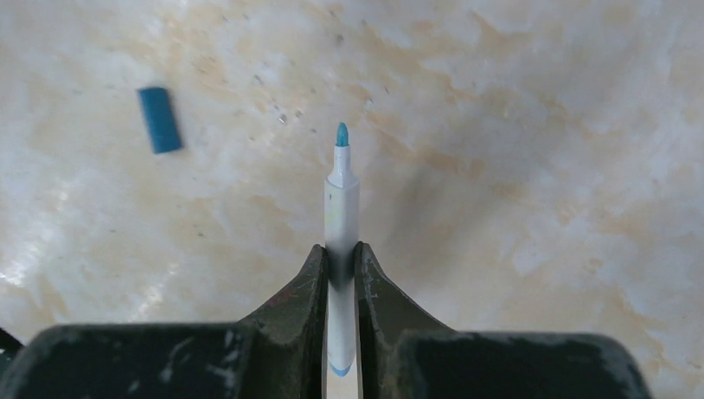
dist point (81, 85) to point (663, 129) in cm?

26.7

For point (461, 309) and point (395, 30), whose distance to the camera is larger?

point (461, 309)

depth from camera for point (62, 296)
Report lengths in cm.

21.6

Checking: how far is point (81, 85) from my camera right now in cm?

18.2

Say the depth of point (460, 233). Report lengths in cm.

17.8

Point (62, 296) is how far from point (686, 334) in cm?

33.2

